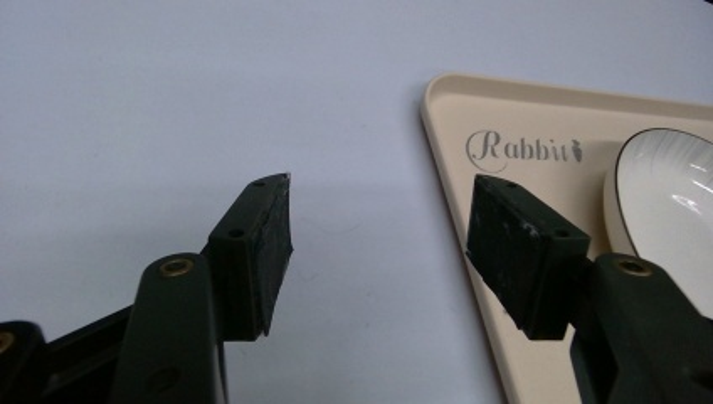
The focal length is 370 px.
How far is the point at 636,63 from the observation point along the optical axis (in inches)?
13.94

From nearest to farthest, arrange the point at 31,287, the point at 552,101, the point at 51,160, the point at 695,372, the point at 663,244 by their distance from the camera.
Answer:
the point at 695,372 → the point at 31,287 → the point at 51,160 → the point at 663,244 → the point at 552,101

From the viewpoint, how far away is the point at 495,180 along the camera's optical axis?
0.103 meters

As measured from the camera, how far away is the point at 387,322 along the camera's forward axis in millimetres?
162

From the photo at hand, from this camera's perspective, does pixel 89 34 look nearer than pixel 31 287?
No

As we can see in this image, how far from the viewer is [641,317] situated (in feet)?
0.197

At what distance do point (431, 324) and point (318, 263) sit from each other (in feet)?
0.194

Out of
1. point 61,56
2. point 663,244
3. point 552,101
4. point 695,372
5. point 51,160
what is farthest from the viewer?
point 552,101

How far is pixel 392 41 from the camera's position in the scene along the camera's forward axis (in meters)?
0.252

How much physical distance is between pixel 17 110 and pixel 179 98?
0.207 feet

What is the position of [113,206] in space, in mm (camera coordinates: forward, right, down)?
(148, -99, 2)

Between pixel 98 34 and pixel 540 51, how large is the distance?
12.37 inches

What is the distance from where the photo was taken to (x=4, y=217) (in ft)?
0.448

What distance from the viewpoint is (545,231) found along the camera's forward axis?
0.078 m

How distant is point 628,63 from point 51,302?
46.2 centimetres

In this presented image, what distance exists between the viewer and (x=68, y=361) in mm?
64

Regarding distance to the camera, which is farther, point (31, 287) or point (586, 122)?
point (586, 122)

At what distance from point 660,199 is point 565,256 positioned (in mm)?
251

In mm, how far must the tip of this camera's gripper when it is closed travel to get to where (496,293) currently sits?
38

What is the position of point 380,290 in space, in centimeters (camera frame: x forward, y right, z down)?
(16.8, 1.1, 4.0)

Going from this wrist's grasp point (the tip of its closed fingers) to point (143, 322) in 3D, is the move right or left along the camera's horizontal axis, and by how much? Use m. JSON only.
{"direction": "left", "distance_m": 0.044}

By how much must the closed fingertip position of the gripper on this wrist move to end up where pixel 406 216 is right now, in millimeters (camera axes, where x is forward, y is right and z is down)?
(79, 16, 5)

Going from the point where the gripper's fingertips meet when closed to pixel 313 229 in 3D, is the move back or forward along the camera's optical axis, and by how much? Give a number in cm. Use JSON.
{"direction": "forward", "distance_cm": 5.9}

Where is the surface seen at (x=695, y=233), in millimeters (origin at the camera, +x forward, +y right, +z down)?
(255, 238, 22)

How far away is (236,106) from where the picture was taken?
188 mm

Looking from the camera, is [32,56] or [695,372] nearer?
[695,372]

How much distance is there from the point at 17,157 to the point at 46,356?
0.129 m
